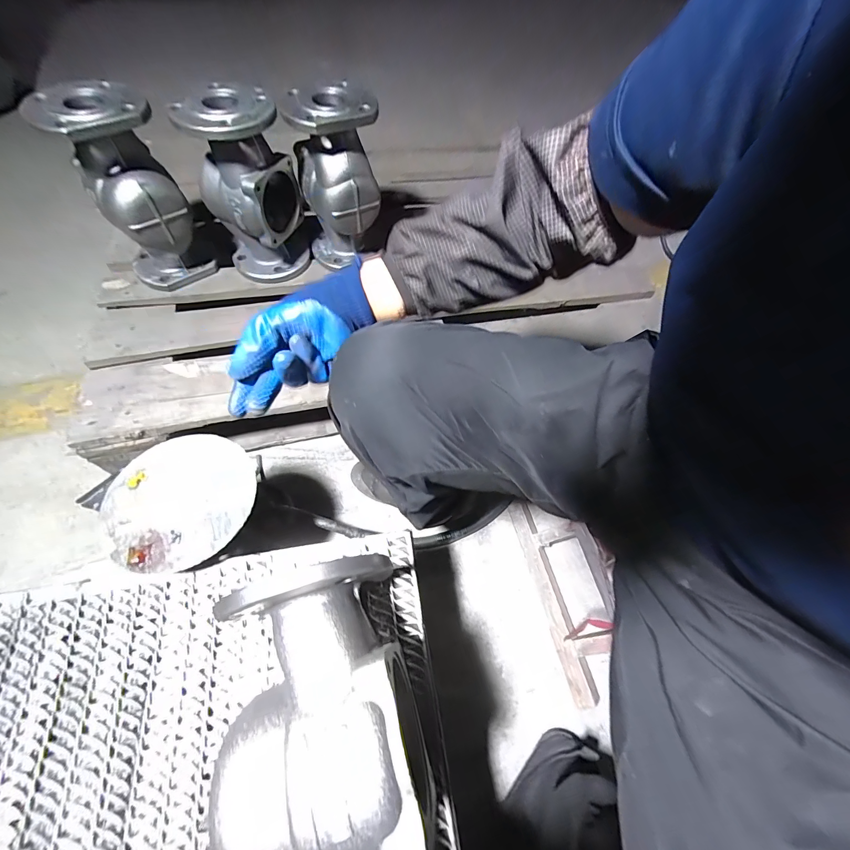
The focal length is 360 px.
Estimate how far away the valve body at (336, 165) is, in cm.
69.9
